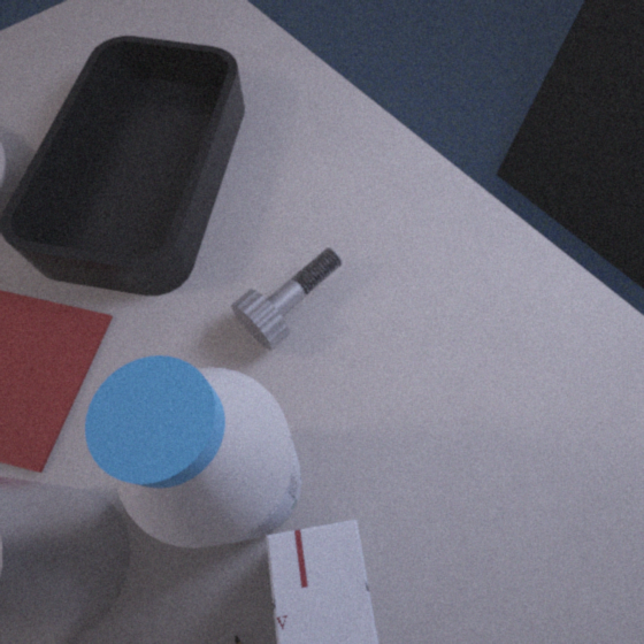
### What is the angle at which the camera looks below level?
Roughly 66 degrees.

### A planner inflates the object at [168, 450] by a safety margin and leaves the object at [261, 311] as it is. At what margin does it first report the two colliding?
Roughly 4.8cm.

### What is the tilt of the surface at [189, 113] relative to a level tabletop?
Roughly 0 degrees.

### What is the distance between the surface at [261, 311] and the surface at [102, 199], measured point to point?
Roughly 16.8cm.

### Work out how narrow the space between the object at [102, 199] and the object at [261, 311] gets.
Roughly 4.8cm.

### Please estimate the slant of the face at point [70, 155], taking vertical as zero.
Roughly 0 degrees.

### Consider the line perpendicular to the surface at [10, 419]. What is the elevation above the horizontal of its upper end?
Roughly 90 degrees.

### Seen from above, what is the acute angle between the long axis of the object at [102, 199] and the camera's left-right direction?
Roughly 80 degrees.

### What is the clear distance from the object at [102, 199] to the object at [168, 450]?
Roughly 11.0cm.

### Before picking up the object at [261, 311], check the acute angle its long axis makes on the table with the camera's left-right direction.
Roughly 45 degrees.

